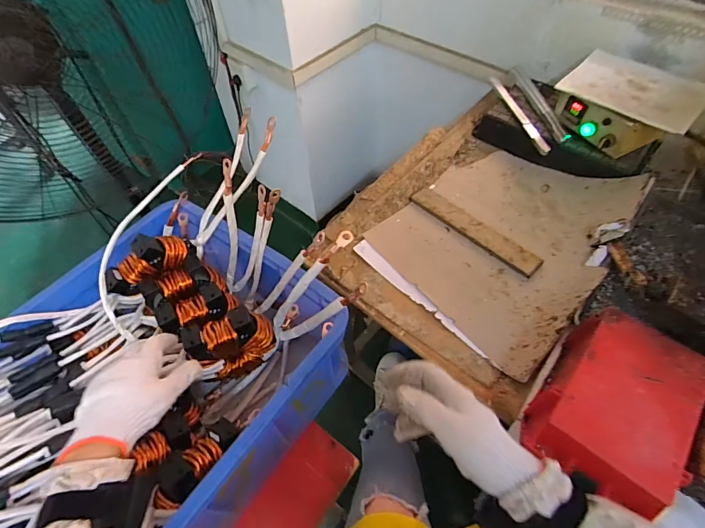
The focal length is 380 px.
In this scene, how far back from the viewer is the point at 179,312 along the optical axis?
59.2cm

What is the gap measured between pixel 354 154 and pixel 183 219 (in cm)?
111.1

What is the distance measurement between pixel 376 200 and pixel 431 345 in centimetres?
35.1

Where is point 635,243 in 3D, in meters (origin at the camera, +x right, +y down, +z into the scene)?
(0.563, -0.041, 0.766)

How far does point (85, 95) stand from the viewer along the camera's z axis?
1002 millimetres

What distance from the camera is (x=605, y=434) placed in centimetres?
46.0

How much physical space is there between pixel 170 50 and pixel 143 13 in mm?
146

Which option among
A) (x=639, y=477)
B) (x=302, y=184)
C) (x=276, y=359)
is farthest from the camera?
(x=302, y=184)

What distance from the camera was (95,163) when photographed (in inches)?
43.48

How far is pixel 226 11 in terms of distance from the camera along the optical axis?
45.24 inches

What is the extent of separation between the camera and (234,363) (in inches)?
24.70

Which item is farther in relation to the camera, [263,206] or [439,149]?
[439,149]

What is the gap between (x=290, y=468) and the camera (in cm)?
61.4

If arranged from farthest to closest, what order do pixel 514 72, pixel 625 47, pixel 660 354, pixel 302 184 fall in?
pixel 302 184, pixel 514 72, pixel 625 47, pixel 660 354

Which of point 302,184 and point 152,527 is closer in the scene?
point 152,527

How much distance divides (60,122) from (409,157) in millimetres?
929

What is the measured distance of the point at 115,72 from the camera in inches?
59.01

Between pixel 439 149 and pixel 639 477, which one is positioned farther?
pixel 439 149

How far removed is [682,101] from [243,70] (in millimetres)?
1224

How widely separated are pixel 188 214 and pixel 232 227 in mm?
135

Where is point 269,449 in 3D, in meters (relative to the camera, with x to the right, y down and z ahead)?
(-0.126, 0.278, 0.578)

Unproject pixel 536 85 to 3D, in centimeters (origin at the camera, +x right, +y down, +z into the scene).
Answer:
(48.9, -47.8, 100.9)

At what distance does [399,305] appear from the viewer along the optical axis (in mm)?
729
